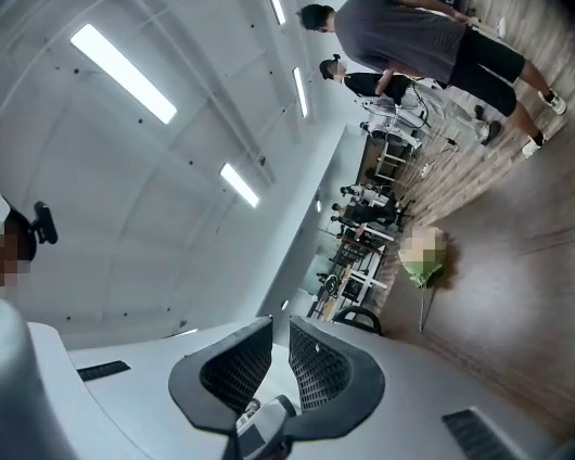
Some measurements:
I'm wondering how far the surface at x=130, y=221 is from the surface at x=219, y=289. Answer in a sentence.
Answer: The distance of the surface at x=219, y=289 from the surface at x=130, y=221 is about 2.81 meters.
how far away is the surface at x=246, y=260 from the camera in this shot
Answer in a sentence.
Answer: From the viewpoint of this photo, the surface at x=246, y=260 is 4.20 meters away.
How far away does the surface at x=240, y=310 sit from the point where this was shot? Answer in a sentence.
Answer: The z-distance from the camera to the surface at x=240, y=310 is 3.89 meters.
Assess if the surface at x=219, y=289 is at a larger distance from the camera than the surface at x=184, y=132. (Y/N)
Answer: Y.
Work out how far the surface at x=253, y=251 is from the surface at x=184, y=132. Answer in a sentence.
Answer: The surface at x=253, y=251 and the surface at x=184, y=132 are 3.08 meters apart.
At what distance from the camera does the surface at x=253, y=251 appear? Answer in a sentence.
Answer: Seen from the camera, the surface at x=253, y=251 lies at a depth of 4.25 meters.
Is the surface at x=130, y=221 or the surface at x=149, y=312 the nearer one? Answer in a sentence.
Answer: In this photo, of the surface at x=130, y=221 and the surface at x=149, y=312, the one closer to the camera is the surface at x=130, y=221.
